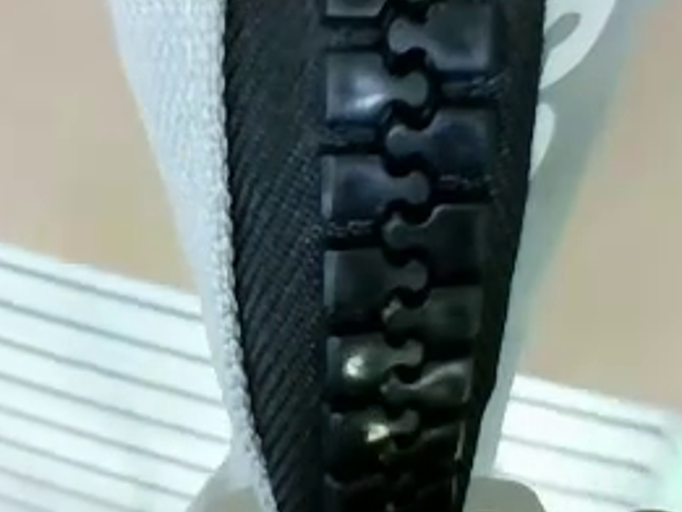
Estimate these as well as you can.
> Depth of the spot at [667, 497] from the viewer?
575 millimeters.
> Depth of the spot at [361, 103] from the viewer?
80 millimeters.
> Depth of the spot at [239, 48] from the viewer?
82 millimeters.
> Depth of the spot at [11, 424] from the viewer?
647 millimeters.
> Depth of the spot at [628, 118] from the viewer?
335 millimeters.
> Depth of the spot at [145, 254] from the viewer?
395 millimeters.
